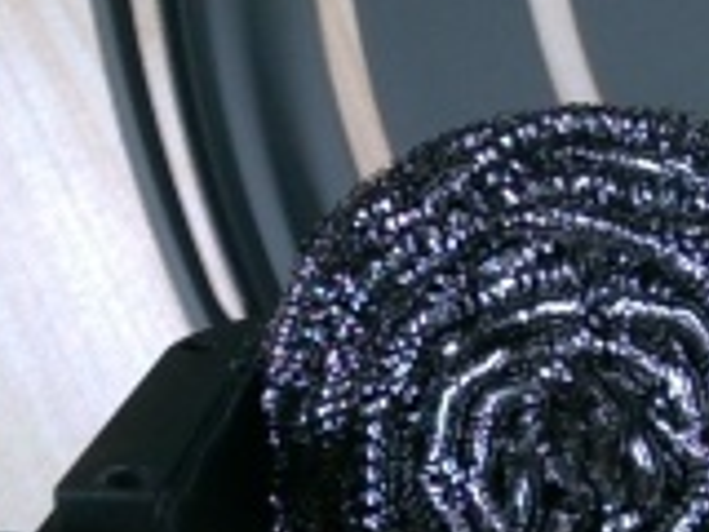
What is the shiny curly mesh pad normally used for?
scrubbing pots and pans
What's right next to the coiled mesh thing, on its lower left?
a black gripper part
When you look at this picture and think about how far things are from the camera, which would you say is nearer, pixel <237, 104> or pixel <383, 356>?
pixel <383, 356>
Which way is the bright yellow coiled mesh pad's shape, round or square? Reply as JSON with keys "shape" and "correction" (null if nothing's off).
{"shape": "round", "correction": "the mesh pad is silvery and dark, not bright yellow"}
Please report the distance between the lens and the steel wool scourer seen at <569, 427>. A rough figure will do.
67 mm
